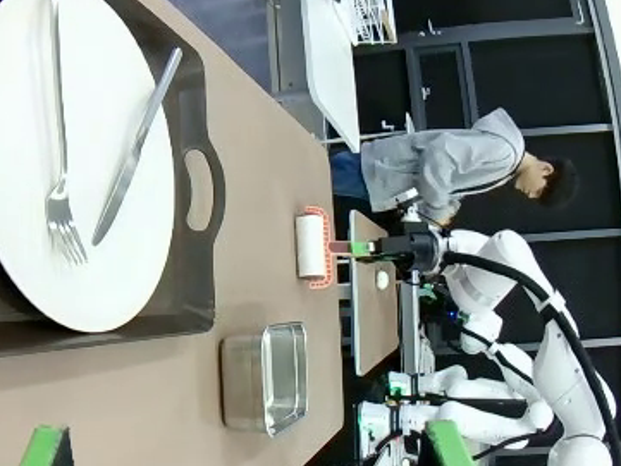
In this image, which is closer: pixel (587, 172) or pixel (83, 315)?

pixel (83, 315)

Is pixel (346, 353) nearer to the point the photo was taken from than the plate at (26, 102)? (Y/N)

N

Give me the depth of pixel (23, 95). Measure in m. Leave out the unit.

0.4

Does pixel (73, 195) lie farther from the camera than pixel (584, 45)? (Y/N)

N

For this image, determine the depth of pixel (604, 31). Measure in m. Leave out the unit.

3.8

